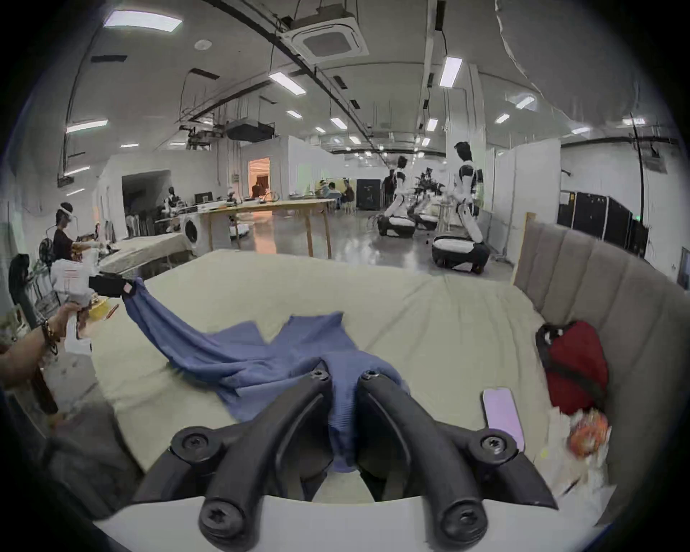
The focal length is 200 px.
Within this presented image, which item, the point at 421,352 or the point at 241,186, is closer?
the point at 421,352

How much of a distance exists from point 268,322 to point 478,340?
0.618 metres

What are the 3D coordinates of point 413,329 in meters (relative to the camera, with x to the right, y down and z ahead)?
(0.197, 0.153, 0.550)

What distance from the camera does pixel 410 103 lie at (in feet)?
18.846

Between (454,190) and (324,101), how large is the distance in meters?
7.245

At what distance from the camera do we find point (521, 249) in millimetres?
743

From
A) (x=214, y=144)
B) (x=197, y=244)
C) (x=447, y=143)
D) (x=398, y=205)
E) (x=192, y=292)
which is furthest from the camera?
(x=214, y=144)

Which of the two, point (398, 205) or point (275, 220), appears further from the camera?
point (275, 220)

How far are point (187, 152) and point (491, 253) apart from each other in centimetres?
926.2

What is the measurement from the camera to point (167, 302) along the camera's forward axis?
25.75 inches

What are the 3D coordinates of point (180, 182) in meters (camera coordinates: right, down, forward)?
(-5.688, -3.235, 5.020)

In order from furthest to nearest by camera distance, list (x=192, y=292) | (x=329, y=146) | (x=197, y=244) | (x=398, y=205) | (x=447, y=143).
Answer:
1. (x=329, y=146)
2. (x=447, y=143)
3. (x=398, y=205)
4. (x=197, y=244)
5. (x=192, y=292)

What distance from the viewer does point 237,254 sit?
1284 millimetres

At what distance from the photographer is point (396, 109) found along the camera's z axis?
6.334 m

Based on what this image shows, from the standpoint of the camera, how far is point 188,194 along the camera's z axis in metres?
5.412

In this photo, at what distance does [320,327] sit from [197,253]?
2872 millimetres

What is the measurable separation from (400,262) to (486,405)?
7.566ft

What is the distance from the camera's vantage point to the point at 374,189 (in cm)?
762.8

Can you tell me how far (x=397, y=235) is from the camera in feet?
12.363

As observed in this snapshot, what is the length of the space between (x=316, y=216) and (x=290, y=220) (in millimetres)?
955

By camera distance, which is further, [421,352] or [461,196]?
[461,196]

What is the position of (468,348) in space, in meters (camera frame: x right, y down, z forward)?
(0.326, 0.192, 0.455)

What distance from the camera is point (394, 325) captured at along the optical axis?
575 millimetres
